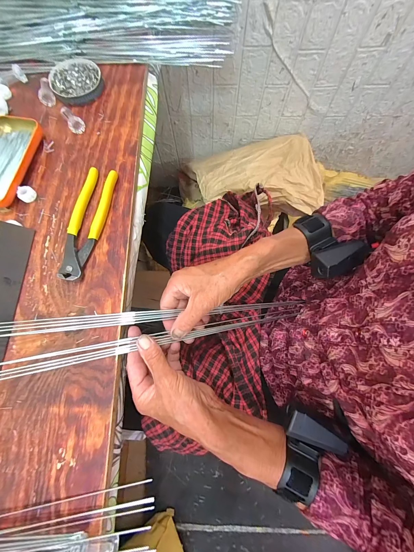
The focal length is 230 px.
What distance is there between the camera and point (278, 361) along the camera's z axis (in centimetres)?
36.4

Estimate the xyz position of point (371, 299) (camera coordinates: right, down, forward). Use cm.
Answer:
(16.3, 2.4, 22.6)

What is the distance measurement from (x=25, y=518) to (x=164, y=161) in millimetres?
1086

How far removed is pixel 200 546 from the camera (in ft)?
2.669

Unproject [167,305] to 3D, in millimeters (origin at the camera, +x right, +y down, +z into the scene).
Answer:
(-53, 39, 303)

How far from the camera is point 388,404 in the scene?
17.4cm

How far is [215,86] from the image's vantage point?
2.317ft

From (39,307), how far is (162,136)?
2.731 feet

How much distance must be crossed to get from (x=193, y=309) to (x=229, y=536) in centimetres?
105.0

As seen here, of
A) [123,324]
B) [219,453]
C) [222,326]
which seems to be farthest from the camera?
[222,326]

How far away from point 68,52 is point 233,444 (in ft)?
2.096

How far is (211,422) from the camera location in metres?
0.241

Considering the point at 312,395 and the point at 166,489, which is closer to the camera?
the point at 312,395

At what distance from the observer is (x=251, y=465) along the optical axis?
0.239m

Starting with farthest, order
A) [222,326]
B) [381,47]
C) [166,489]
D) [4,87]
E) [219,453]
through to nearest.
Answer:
1. [166,489]
2. [381,47]
3. [4,87]
4. [222,326]
5. [219,453]

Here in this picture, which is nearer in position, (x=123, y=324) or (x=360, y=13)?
(x=123, y=324)

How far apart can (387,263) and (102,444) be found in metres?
0.353

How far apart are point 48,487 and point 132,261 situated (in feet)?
0.891

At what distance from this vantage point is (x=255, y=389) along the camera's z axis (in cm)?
38.6

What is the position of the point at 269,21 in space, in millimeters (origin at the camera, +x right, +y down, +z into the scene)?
(153, -625, 561)

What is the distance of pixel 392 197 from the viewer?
0.259 meters

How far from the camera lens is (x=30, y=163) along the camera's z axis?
341 millimetres
